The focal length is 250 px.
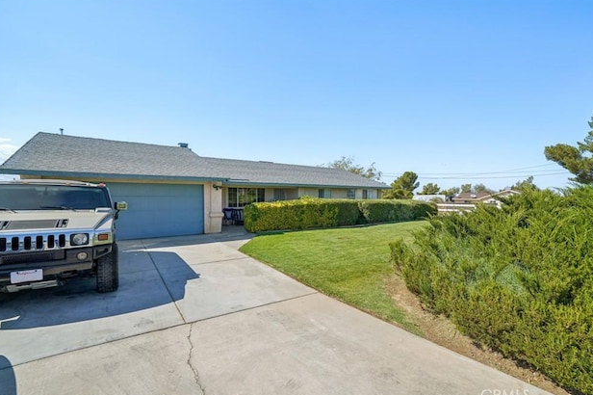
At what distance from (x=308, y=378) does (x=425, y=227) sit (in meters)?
3.84

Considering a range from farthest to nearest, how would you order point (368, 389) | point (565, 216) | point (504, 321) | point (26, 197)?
point (26, 197) → point (565, 216) → point (504, 321) → point (368, 389)

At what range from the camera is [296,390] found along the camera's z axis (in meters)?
2.28

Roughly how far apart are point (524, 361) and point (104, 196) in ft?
24.3

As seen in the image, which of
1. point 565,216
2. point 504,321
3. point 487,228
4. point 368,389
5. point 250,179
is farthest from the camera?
point 250,179

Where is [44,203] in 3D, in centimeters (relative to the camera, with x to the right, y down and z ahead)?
(-480, 12, 481)

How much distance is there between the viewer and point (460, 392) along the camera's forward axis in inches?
90.4

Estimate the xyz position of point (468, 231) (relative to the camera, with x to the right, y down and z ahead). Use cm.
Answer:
(305, 61, 441)

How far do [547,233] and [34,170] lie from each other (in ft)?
41.6

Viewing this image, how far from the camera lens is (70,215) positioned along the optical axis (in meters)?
4.43

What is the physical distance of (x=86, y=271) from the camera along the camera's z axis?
430 centimetres

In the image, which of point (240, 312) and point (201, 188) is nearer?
point (240, 312)

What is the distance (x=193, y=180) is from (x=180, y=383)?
31.0 feet

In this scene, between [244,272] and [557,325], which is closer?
[557,325]

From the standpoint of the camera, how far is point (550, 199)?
154 inches

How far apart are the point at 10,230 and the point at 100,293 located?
1.68 meters

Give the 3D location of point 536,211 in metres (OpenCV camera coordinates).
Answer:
(3.59, 0.21, 3.70)

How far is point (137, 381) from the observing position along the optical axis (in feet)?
7.85

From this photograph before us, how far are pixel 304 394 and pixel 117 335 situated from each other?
2548 mm

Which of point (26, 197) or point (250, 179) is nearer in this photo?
point (26, 197)

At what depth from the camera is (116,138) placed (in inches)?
555

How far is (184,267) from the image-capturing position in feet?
20.5

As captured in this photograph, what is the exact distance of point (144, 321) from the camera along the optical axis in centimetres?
360
